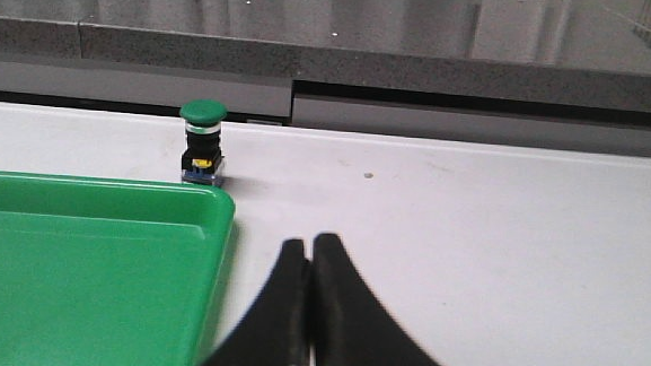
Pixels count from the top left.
<question>If the wrist camera were remounted upside down, on which side of the green button at 205,112 would the gripper show up in its photos, left or right?
[1] right
[2] left</question>
<answer>[2] left</answer>
<question>The green tray at 82,278 sits toward which compass direction, west or east, if this photo was taken with the camera level and looking south?
[1] west
[2] east</question>
<answer>[2] east</answer>
